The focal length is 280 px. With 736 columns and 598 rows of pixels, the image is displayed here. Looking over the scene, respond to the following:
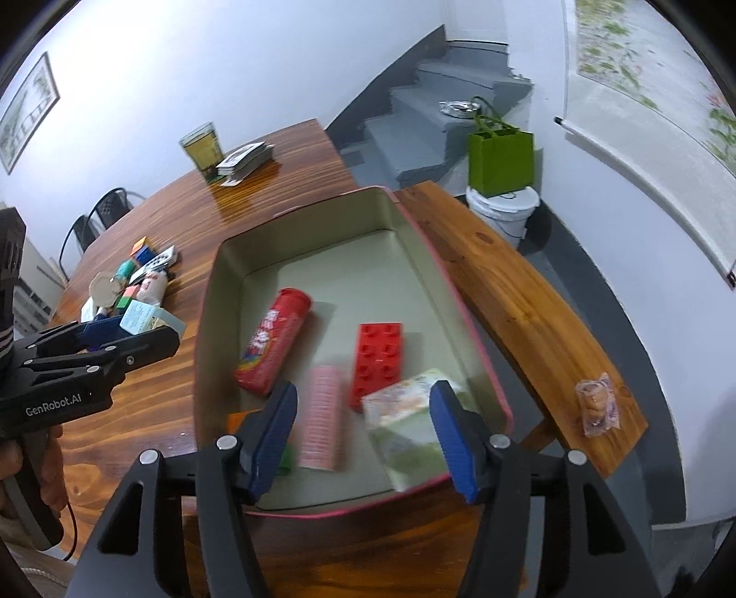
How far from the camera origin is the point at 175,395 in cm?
22.8

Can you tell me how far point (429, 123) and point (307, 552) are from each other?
1.446 m

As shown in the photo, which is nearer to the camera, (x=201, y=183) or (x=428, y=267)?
(x=428, y=267)

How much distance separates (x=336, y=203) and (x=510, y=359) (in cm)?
45.7

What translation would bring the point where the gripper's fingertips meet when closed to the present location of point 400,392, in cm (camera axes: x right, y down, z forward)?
(2.0, 0.6, 2.1)

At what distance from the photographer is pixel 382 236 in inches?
11.37

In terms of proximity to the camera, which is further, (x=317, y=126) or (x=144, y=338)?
(x=317, y=126)

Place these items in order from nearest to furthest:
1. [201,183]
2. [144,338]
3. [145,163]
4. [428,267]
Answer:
[144,338], [428,267], [201,183], [145,163]

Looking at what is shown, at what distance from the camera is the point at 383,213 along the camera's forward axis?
0.899 ft

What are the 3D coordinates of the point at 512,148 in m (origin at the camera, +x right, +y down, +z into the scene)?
(0.571, -0.635, 0.834)

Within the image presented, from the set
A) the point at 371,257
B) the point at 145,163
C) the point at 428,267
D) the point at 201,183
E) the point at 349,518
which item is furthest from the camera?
the point at 145,163

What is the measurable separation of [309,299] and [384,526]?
182 mm

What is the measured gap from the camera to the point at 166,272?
0.334m

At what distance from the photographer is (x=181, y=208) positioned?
0.497 meters

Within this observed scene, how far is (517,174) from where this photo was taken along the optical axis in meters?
0.921

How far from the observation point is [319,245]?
0.295 meters

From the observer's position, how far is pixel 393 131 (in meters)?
1.391

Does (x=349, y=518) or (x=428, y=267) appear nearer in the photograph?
(x=349, y=518)

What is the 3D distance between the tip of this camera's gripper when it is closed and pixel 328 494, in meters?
0.091

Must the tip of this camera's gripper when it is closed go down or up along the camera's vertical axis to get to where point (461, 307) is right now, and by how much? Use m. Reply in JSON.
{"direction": "up", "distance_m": 0.041}

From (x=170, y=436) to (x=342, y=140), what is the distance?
79.44 inches

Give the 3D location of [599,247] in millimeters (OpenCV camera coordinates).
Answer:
(872, -249, 749)

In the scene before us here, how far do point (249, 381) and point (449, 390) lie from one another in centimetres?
14.6

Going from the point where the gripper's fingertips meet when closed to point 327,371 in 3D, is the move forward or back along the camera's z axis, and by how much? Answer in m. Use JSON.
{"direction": "forward", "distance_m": 0.060}

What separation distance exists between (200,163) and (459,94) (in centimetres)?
123.4

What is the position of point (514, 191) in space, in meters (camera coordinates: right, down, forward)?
(0.632, -0.515, 0.979)

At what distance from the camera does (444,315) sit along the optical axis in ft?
0.677
